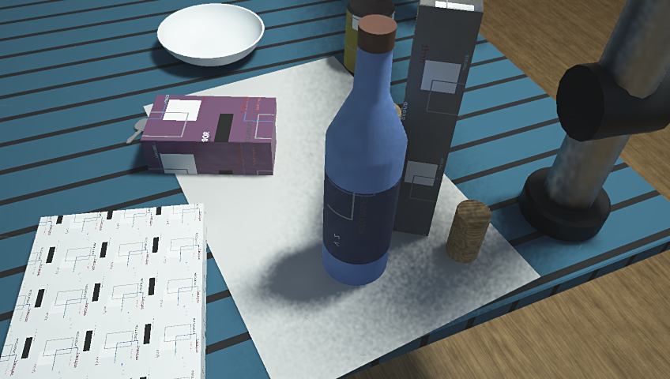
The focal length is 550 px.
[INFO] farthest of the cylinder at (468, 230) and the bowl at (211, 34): the bowl
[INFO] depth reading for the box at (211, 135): 69 cm
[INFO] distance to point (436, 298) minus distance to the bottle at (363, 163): 13 cm
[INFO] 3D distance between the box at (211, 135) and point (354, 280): 26 cm
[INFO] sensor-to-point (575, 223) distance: 64 cm
